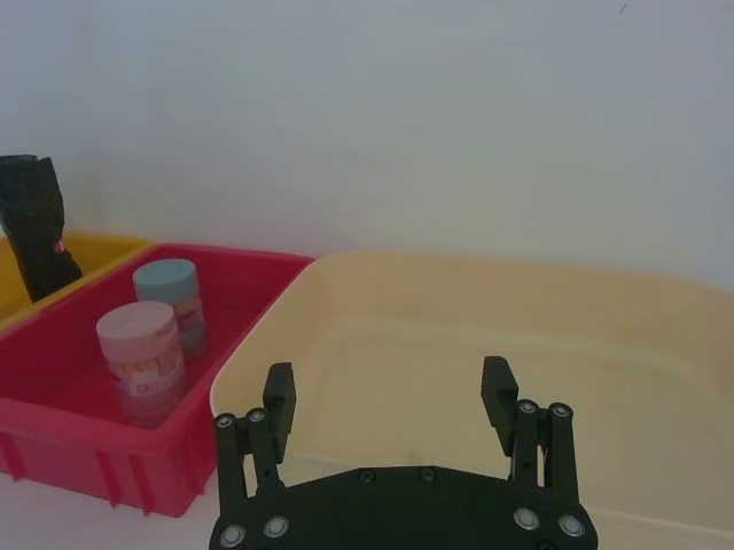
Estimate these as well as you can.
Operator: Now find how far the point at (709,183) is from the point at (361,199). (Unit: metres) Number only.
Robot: 0.279
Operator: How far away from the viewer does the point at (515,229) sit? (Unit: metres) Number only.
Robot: 0.399
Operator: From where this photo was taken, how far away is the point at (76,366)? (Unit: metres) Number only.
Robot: 0.359
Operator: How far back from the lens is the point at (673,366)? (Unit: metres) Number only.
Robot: 0.382
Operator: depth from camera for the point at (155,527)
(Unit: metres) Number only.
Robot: 0.264
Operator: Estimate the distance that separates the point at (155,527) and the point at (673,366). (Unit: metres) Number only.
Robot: 0.411
